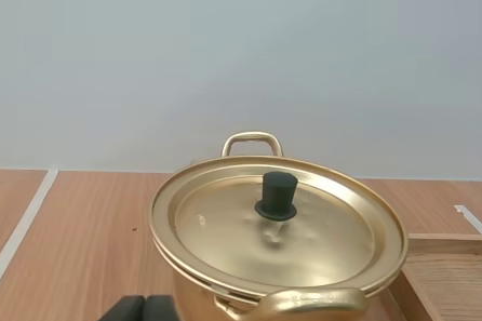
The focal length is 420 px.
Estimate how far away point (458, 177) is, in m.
0.50
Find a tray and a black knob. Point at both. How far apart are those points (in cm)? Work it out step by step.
Tray: pixel (463, 290), depth ≈ 32.7 cm
Black knob: pixel (275, 205), depth ≈ 27.5 cm
Difference in the image plane ≈ 17.1 cm
Depth difference = 32.7 − 27.5 = 5.2 cm
Straight-line distance = √(difference in the image plane² + depth difference²) = √(17.1² + 5.2²) = 17.9 cm
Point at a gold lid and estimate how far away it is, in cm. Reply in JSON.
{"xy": [343, 240], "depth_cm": 26.8}
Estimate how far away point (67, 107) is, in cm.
45.0
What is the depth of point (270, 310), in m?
0.20
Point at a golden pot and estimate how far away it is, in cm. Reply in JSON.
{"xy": [280, 245], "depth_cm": 25.8}
